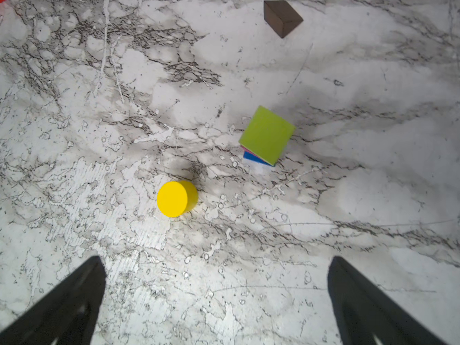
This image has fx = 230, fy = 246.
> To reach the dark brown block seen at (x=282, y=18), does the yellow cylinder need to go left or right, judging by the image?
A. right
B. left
A. right
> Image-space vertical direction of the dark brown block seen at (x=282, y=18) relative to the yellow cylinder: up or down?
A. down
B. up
B. up
